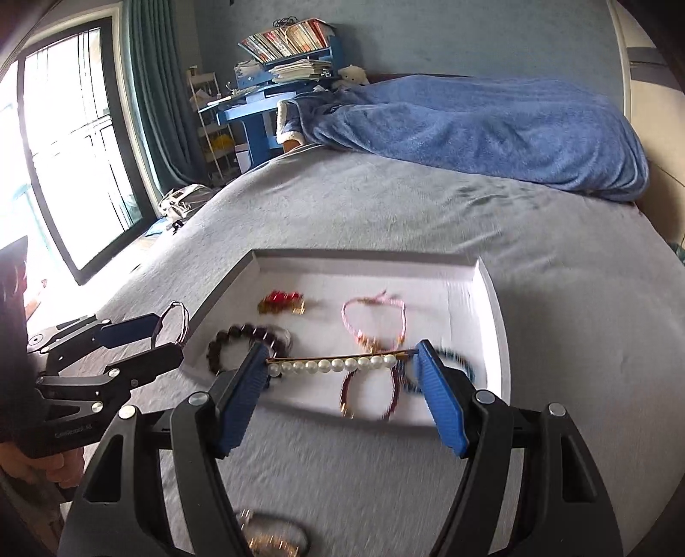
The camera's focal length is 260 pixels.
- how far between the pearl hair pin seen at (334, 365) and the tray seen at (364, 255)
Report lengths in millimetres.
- 210 millimetres
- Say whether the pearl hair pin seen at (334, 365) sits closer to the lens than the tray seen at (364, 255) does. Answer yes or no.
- yes
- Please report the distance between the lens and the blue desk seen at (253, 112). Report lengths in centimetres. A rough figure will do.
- 127 centimetres
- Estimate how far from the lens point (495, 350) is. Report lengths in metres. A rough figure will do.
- 0.19 metres
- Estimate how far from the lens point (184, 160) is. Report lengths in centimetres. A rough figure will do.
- 158 centimetres
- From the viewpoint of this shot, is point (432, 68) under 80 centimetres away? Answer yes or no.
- no
